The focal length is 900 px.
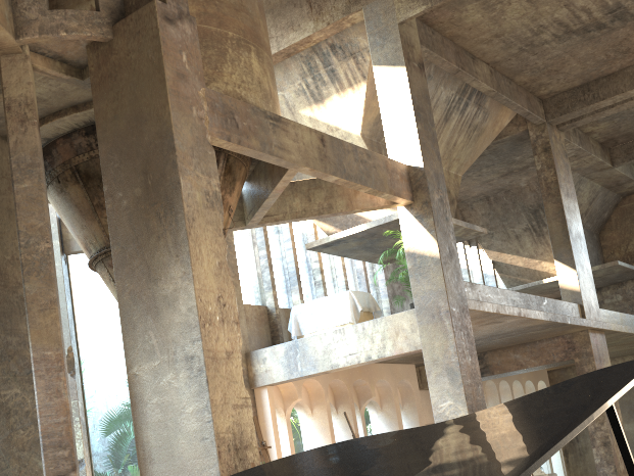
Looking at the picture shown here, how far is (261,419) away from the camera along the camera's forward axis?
17144mm

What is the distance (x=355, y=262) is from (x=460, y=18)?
6.71 metres

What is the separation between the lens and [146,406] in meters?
8.87

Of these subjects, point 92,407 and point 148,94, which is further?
point 92,407

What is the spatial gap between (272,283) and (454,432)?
1667cm

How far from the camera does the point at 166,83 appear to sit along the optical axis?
30.3 ft

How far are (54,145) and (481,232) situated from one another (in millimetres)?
10799

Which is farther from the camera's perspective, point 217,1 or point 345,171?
point 345,171

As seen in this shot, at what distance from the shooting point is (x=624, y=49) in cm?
2021

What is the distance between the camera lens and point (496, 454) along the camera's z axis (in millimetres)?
1723

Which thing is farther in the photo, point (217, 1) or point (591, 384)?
point (217, 1)

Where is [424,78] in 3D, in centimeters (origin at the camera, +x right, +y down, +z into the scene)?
(183, -273, 1627)

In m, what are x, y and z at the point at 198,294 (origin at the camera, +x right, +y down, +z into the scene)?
(-1.15, 0.55, 8.70)

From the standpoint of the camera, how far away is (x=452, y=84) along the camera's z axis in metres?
19.6

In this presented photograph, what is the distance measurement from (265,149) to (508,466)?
10.6m

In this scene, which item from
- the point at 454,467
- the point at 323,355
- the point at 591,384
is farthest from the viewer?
the point at 323,355

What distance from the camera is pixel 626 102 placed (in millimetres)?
21748

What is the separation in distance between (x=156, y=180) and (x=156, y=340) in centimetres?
163

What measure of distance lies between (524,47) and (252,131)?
361 inches

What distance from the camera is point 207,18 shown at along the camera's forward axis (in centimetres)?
1207

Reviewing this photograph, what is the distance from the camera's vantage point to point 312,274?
67.0 feet

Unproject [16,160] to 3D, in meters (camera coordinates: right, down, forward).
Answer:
(-3.15, -0.81, 9.37)

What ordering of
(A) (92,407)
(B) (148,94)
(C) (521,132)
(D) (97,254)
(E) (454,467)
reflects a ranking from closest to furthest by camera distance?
1. (E) (454,467)
2. (B) (148,94)
3. (D) (97,254)
4. (C) (521,132)
5. (A) (92,407)
